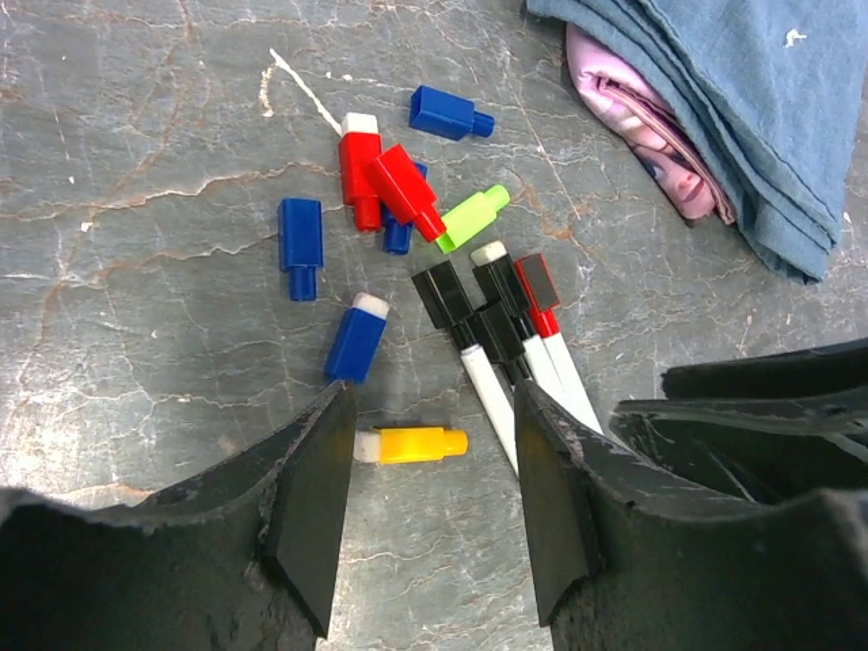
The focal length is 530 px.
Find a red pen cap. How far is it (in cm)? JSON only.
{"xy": [532, 270], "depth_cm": 21.2}
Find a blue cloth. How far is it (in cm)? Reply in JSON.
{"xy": [766, 109], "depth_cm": 24.6}
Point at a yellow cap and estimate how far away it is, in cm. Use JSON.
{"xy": [402, 444], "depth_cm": 18.0}
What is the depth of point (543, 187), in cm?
23.4
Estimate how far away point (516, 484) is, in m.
0.213
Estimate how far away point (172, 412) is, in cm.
16.2
